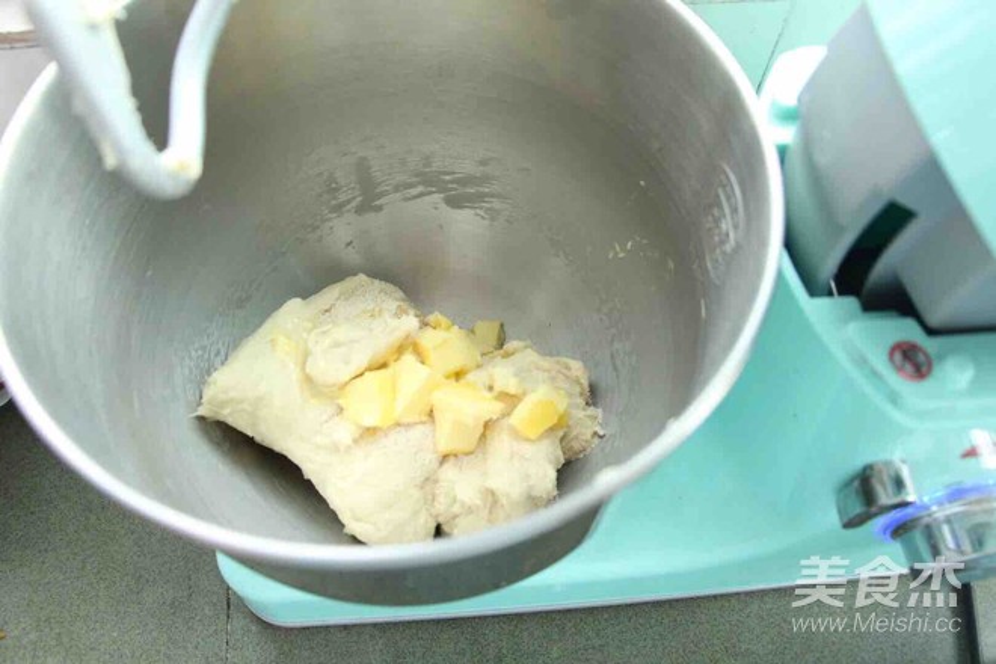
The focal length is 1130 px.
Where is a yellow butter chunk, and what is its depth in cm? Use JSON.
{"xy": [462, 417], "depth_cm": 38.9}
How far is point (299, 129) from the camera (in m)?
0.42
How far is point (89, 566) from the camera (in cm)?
51.1
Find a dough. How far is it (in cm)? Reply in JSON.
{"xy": [391, 456], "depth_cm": 39.2}
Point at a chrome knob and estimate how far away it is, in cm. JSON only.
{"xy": [876, 492], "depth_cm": 36.5}
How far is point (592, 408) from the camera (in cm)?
41.4
